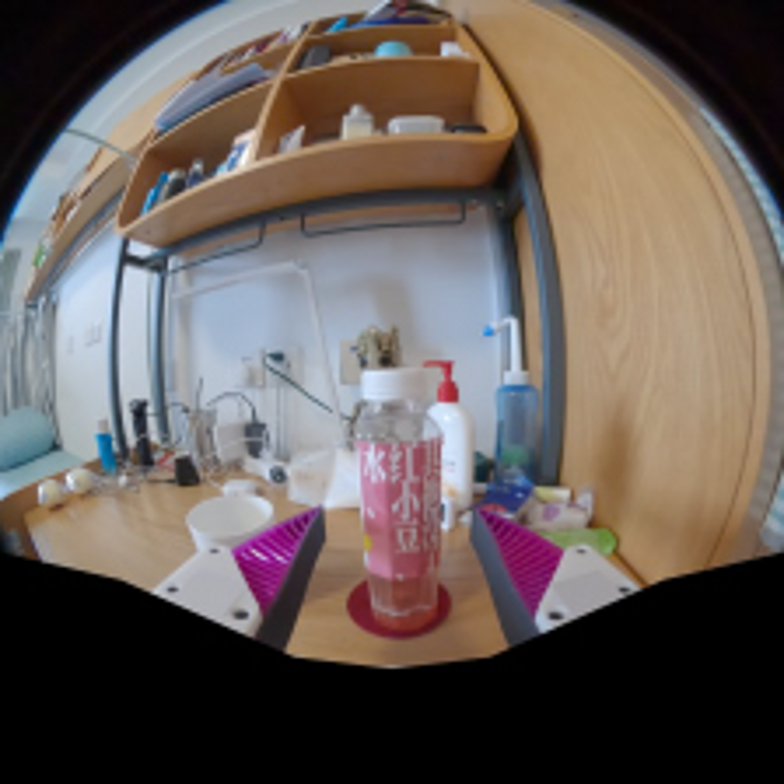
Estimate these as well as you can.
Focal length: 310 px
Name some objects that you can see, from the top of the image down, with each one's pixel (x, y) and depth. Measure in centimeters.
1. small blue bottle: [197, 173]; 39.0 cm
2. small white bottle: [456, 425]; 35.8 cm
3. black power adapter: [257, 435]; 52.9 cm
4. pink labeled plastic bottle: [397, 442]; 16.2 cm
5. blue plastic bottle: [516, 442]; 42.6 cm
6. white bowl: [218, 523]; 21.9 cm
7. green plastic object: [603, 540]; 23.1 cm
8. dark red round coaster: [358, 603]; 21.3 cm

